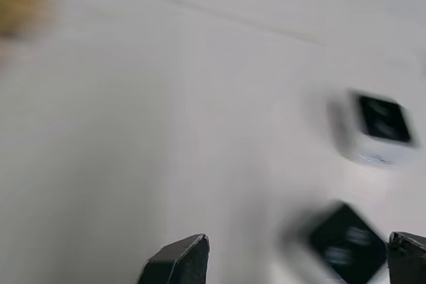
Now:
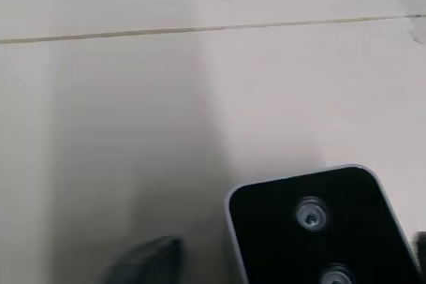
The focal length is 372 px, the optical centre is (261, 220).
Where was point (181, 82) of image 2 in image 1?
[296, 62]
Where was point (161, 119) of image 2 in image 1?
[287, 73]
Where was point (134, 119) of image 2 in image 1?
[275, 69]
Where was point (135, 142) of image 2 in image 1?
[275, 77]
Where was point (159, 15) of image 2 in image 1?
[288, 32]
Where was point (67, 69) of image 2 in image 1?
[248, 40]
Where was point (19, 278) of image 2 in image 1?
[229, 105]
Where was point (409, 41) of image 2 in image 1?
[405, 83]
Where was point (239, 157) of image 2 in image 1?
[319, 98]
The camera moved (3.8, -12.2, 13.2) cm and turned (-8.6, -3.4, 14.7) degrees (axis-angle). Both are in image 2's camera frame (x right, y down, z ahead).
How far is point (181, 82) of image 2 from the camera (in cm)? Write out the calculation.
Match in image 1: (296, 62)
Lens distortion: small
Without the rotation = (296, 62) rotated by (8.6, 3.4, -14.7) degrees = (269, -16)
Disparity in y = -16 − 82 = -98 px
Pixels from centre = -16 − 220 = -236 px
Depth = (focal length × move down − pixels from centre × move ahead) ÷ disparity = (372 × (-12.2) − (-236) × 13.2) ÷ (-98) = (-4538.4 − (-3115.2)) ÷ (-98) = -1423.2 ÷ (-98) = 14.5 cm
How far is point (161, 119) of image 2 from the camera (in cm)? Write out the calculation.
Match in image 1: (287, 73)
Lens distortion: small
Without the rotation = (287, 73) rotated by (8.6, 3.4, -14.7) degrees = (263, -1)
Disparity in y = -1 − 119 = -120 px
Pixels from centre = -1 − 220 = -221 px
Depth = (focal length × move down − pixels from centre × move ahead) ÷ disparity = (372 × (-12.2) − (-221) × 13.2) ÷ (-120) = (-4538.4 − (-2917.2)) ÷ (-120) = -1621.2 ÷ (-120) = 13.5 cm
